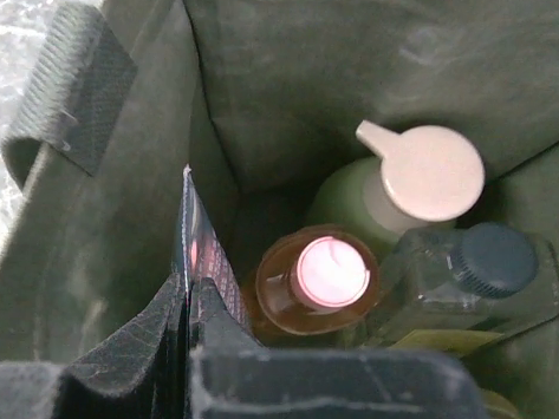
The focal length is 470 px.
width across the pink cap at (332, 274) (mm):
30
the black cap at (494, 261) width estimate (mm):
37
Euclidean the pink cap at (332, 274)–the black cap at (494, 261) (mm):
84
